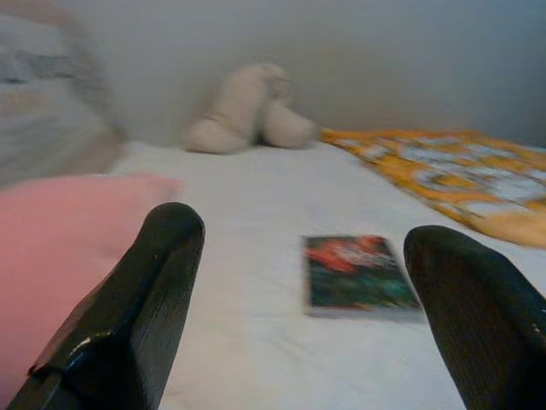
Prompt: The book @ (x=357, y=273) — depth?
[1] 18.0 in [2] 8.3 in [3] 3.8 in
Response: 1

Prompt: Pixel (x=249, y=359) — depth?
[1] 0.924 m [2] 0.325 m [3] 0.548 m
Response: 2

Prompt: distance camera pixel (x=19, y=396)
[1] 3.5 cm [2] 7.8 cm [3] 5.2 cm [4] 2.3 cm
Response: 3

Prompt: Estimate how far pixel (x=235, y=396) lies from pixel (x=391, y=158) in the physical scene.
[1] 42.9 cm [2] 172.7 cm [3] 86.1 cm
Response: 3

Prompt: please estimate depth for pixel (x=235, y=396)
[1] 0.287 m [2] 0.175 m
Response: 1

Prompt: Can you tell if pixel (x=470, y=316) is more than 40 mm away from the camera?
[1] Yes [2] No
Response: 1

